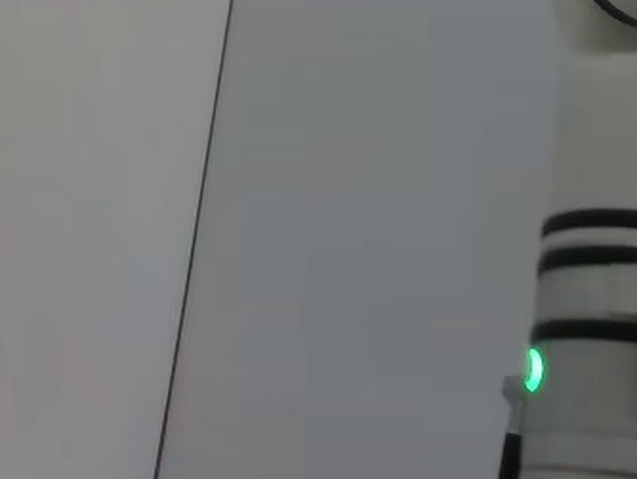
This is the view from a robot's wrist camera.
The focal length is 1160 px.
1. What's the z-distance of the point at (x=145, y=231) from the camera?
about 32.2 inches
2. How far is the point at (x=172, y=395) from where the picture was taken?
about 34.2 inches
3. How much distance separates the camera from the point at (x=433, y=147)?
about 34.1 inches
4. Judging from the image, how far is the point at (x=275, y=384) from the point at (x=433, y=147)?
about 8.3 inches
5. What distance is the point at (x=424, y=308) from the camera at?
about 33.2 inches
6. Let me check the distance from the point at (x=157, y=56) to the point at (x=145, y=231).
about 4.8 inches
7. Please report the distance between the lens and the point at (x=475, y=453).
about 32.1 inches
